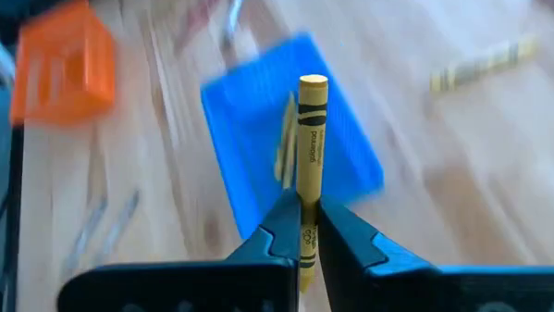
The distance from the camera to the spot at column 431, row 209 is 0.244 meters.
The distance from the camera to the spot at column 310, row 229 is 0.099 meters.
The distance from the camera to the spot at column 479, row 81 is 0.264 meters.
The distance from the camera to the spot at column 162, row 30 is 0.421 meters.
